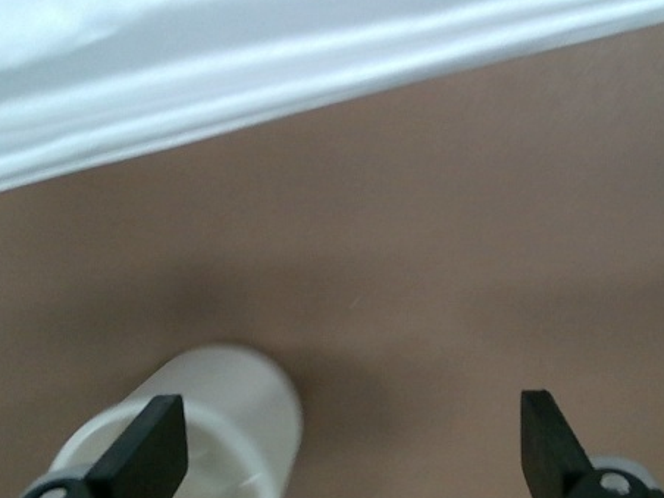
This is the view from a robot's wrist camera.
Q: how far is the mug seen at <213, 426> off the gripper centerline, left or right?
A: left 5.7 centimeters
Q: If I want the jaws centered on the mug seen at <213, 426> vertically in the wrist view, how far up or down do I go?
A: down 3.6 centimeters
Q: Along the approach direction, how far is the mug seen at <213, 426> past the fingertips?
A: 5.0 centimeters
